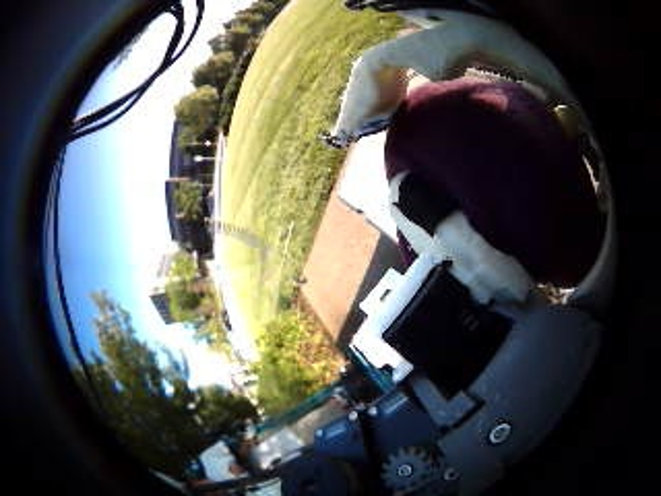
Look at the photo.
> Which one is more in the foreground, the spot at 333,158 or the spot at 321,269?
spot at 333,158
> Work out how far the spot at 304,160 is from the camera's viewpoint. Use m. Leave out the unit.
1.69
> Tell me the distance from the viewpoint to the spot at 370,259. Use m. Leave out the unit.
1.20
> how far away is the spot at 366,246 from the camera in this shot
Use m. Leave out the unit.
1.21
